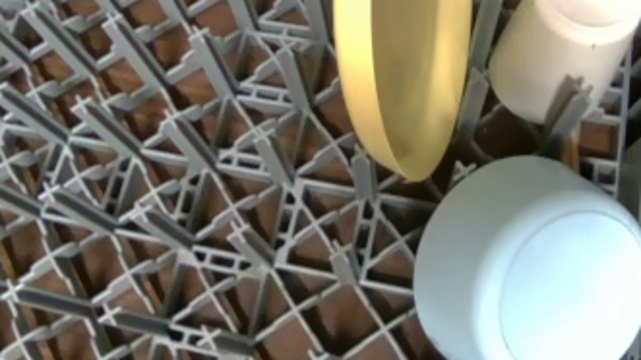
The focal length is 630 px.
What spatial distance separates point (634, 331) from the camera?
0.951 feet

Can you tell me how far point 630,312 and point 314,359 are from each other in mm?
172

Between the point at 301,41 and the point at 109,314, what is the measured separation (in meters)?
0.215

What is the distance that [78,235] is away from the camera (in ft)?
1.358

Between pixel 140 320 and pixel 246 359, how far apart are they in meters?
0.066

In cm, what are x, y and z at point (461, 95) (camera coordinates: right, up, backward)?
(8.7, 5.2, -38.6)

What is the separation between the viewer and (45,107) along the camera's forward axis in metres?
0.438

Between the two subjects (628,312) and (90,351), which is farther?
(90,351)

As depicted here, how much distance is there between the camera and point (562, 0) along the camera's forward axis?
12.48 inches

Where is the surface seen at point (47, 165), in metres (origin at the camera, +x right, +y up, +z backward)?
(-0.185, 0.010, -0.429)

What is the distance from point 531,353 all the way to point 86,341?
0.874 ft

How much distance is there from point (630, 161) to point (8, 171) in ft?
1.304

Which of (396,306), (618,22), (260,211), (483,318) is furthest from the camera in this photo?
(260,211)

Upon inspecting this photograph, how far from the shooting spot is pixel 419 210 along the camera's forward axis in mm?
391

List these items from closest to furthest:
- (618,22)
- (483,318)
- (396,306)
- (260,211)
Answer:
(483,318), (618,22), (396,306), (260,211)

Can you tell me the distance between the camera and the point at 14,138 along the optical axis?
440 millimetres

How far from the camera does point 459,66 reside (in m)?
0.380

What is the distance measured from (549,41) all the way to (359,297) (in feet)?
0.593

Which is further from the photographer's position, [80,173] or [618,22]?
[80,173]

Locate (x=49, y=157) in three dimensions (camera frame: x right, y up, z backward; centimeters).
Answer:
(-18.4, 1.5, -42.9)

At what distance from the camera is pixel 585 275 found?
27.8 centimetres

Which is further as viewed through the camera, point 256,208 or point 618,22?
point 256,208

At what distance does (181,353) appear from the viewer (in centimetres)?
38.2
